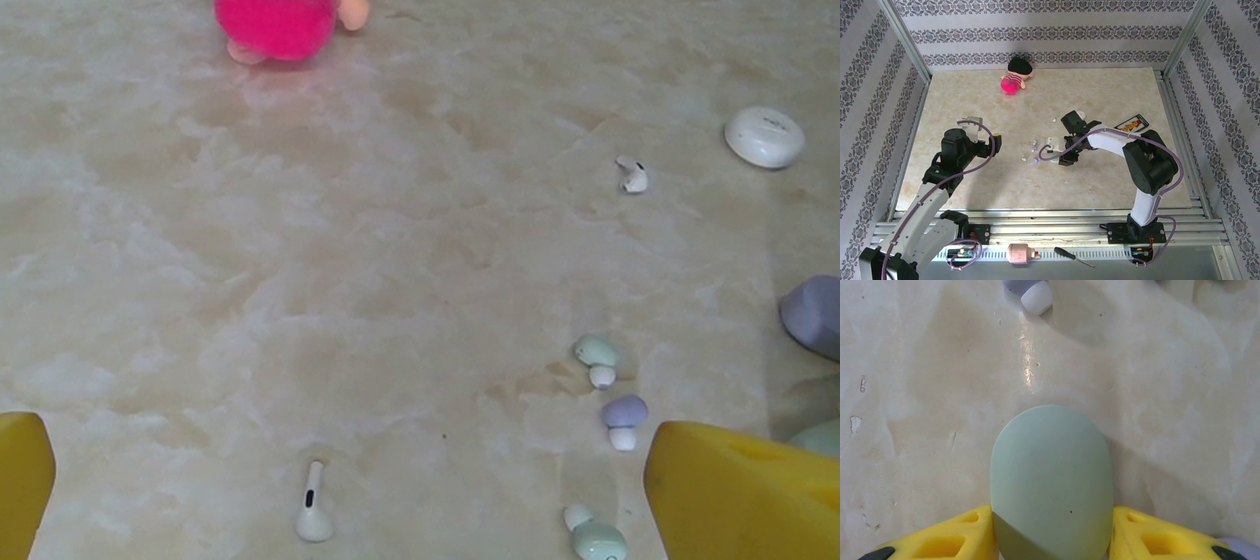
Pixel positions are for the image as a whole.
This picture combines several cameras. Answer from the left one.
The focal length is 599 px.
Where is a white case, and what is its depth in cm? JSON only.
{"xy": [764, 135], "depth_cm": 39.9}
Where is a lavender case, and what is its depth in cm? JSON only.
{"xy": [817, 315], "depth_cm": 31.2}
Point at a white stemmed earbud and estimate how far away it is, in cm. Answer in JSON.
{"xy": [312, 504], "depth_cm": 25.4}
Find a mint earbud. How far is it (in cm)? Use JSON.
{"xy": [597, 352], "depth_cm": 30.5}
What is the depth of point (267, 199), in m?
0.364
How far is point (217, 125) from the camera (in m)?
0.398
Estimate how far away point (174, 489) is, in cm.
26.4
